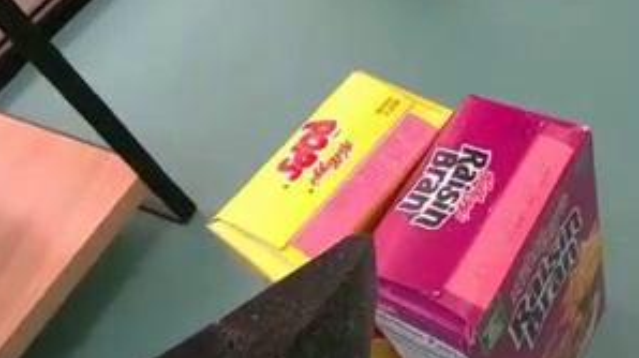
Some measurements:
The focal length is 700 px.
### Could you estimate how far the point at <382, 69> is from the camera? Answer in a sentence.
The camera sees the point at <382, 69> at a depth of 16.0in.

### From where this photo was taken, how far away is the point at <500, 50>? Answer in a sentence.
The z-distance from the camera to the point at <500, 50> is 15.1in.

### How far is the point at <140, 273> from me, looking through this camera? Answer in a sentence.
The camera is separated from the point at <140, 273> by 15.1in.

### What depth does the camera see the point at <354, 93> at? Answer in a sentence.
Measured from the camera, the point at <354, 93> is 9.0in away.

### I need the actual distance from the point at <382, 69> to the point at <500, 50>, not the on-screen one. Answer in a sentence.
The distance separating the point at <382, 69> and the point at <500, 50> is roughly 2.8in.

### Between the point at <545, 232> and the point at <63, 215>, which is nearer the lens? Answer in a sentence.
Looking at the point at <63, 215> and the point at <545, 232>, what sits nearer the lens is the point at <545, 232>.

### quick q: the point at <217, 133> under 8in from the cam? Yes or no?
No.

